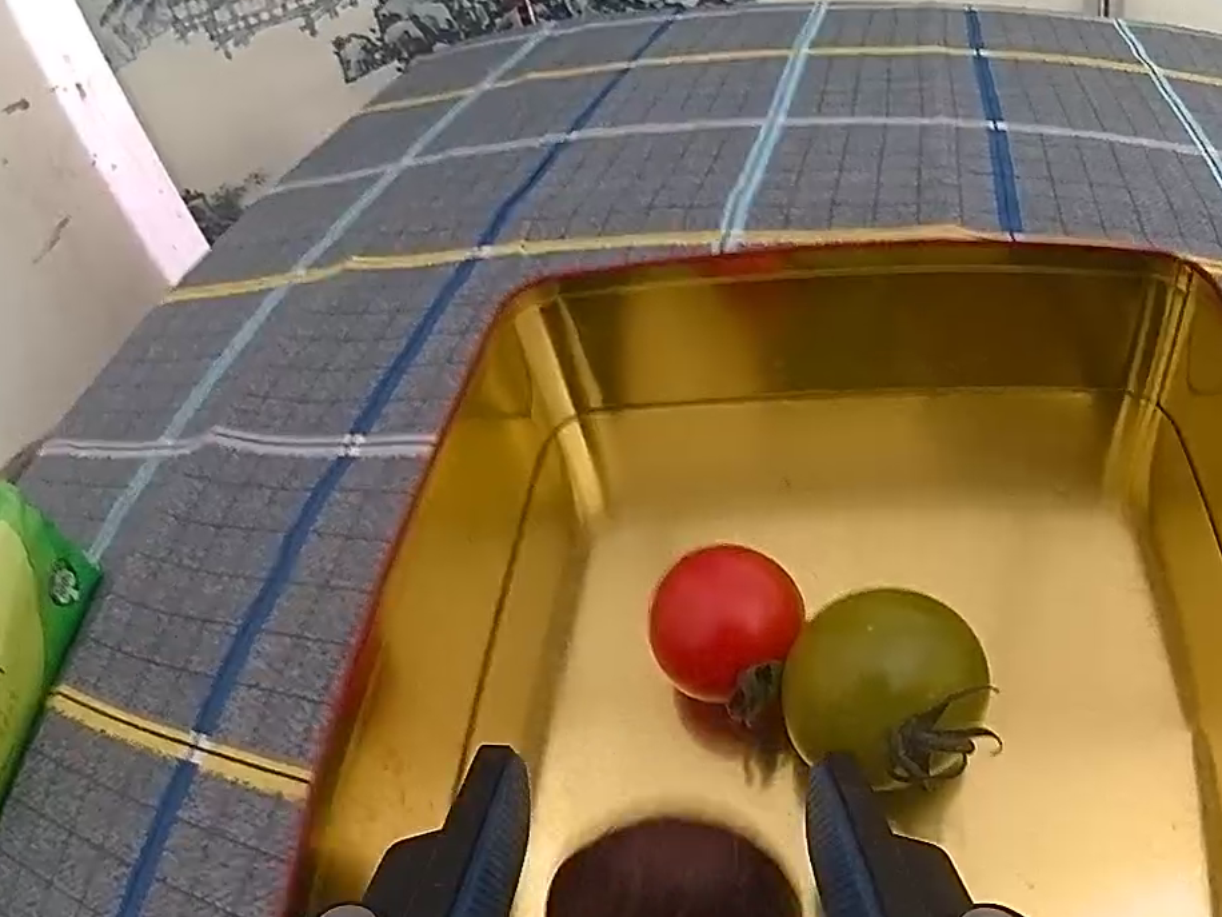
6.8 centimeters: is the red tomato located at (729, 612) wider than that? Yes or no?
no

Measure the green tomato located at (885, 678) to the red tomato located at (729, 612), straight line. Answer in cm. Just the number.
3.4

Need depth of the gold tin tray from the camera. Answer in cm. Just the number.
19.5

